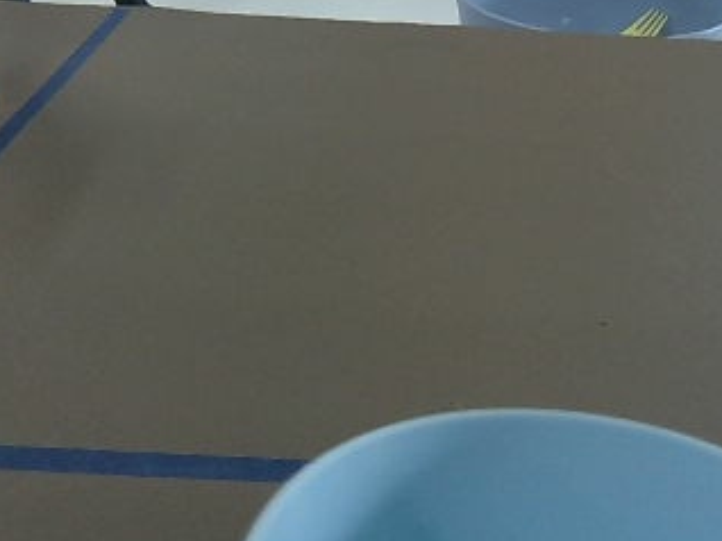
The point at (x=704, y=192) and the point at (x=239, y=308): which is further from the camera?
Farther: the point at (x=704, y=192)
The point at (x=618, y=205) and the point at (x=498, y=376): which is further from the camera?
Farther: the point at (x=618, y=205)
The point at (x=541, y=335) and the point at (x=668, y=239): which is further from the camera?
Farther: the point at (x=668, y=239)
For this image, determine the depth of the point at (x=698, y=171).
Close to 0.475 m.
